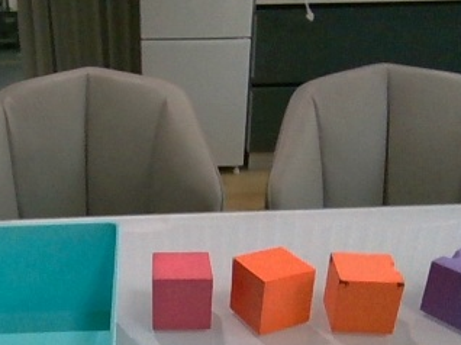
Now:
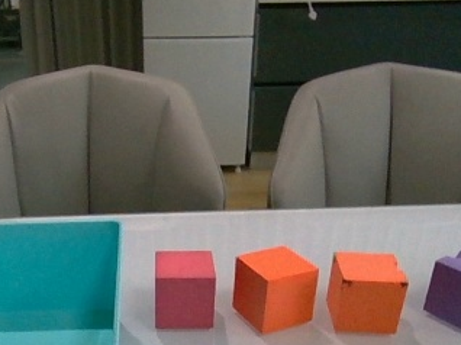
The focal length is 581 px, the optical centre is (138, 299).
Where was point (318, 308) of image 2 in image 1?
[315, 308]
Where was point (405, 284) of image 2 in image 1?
[401, 285]
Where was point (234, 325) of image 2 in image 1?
[231, 326]
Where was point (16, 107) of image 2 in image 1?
[14, 110]
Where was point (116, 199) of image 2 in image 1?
[114, 201]
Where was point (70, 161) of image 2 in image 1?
[68, 163]
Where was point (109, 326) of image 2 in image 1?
[106, 328]
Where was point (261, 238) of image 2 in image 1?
[259, 239]
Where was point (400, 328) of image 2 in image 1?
[397, 328]
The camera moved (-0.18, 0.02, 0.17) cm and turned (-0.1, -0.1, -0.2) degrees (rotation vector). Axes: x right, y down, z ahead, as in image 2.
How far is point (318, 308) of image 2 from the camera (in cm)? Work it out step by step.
Same point in image 1: (315, 308)
Lens distortion: small
Without the rotation = (315, 308) rotated by (0.1, 0.1, 0.2) degrees = (316, 308)
Shift in x = 316 - 318 = -2 px, too small to triangulate
Estimated depth ~ 61.6 cm
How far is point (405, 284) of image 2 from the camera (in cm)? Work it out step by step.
Same point in image 1: (401, 285)
Lens distortion: small
Without the rotation = (401, 285) rotated by (0.1, 0.1, 0.2) degrees = (402, 285)
Shift in x = 402 - 405 = -3 px, too small to triangulate
Estimated depth ~ 53.5 cm
